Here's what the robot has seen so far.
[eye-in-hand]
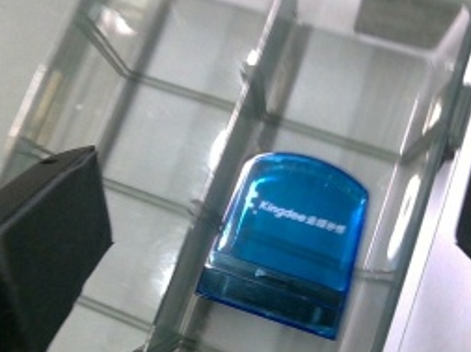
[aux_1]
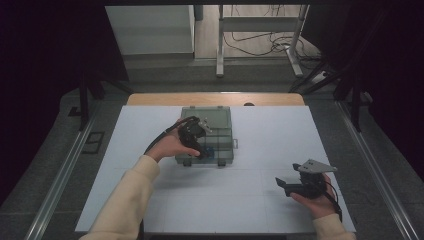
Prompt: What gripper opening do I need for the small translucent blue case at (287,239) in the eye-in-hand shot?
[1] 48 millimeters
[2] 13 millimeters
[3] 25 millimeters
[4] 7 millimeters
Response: 1

